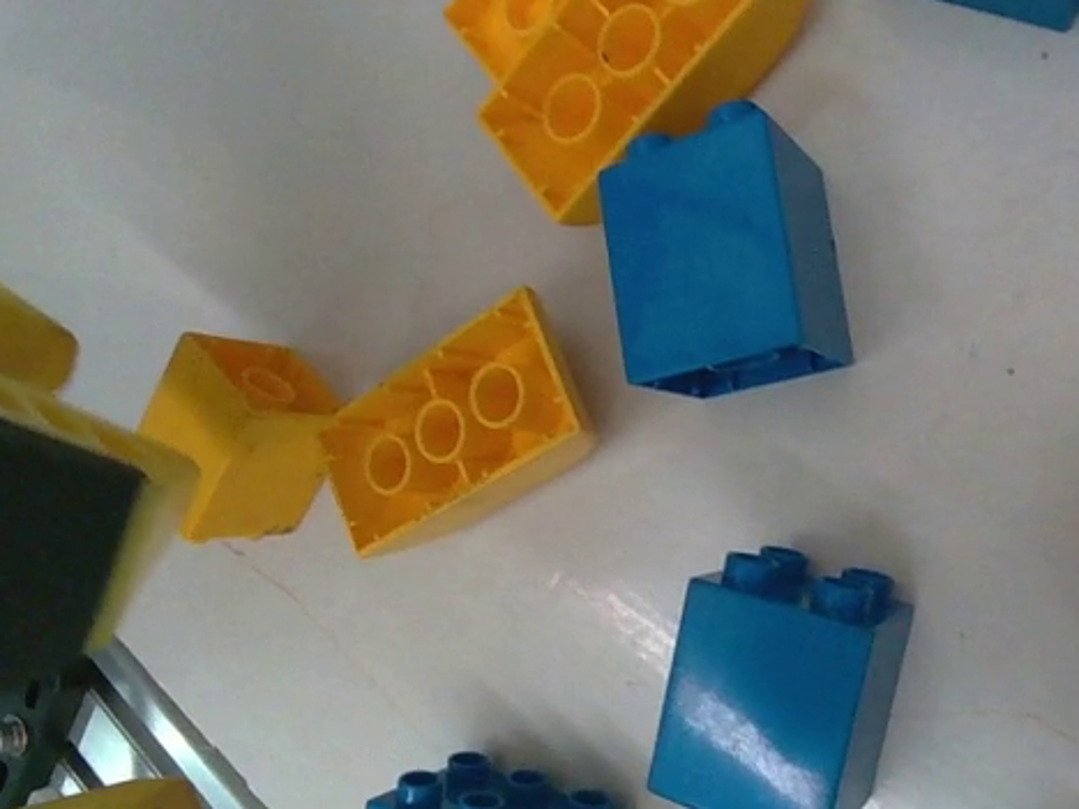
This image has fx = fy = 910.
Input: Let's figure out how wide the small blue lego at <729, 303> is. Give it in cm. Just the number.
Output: 4
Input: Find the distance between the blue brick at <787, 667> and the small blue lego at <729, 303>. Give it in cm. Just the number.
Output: 6
